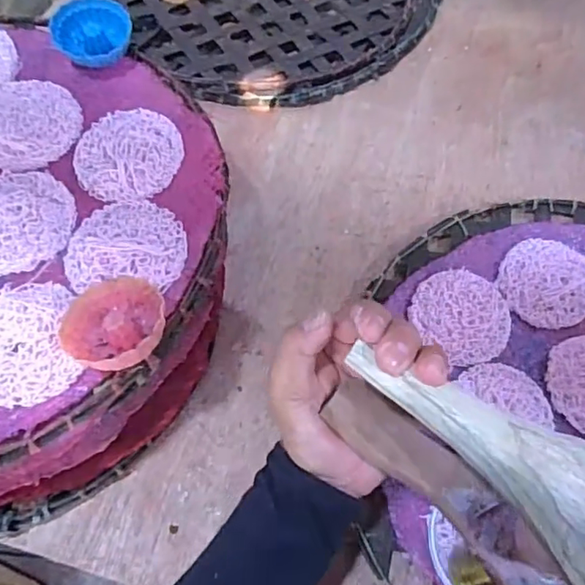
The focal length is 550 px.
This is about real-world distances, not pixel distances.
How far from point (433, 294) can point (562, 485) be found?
0.730ft

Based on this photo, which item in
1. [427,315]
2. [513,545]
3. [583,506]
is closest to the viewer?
[583,506]

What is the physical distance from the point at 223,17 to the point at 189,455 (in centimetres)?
46.4

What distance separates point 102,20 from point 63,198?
6.22 inches

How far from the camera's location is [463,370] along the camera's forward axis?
0.431 meters

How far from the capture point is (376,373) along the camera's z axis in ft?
0.894

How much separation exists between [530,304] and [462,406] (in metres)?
0.225

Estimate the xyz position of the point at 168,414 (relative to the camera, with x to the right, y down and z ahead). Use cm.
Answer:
(-9.0, 8.9, 42.2)

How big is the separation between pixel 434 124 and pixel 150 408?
15.01 inches

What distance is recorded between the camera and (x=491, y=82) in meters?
0.570

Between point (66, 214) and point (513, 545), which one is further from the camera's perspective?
point (66, 214)

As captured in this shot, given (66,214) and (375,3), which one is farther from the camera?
(375,3)

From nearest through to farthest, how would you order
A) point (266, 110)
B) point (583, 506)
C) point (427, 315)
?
1. point (583, 506)
2. point (427, 315)
3. point (266, 110)

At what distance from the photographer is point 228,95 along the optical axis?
0.560 metres

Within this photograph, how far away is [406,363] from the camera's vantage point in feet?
0.872

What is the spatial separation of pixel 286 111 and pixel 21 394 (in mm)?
364

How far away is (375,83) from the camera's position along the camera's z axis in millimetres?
574

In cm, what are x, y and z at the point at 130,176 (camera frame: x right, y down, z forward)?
(-11.6, -8.5, 40.7)

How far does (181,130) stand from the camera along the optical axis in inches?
16.69

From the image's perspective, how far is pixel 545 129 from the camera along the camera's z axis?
0.535 metres

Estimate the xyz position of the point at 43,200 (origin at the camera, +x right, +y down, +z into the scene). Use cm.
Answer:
(-17.4, -6.5, 40.2)

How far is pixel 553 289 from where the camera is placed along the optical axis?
452 millimetres

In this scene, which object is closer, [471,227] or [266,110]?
[471,227]
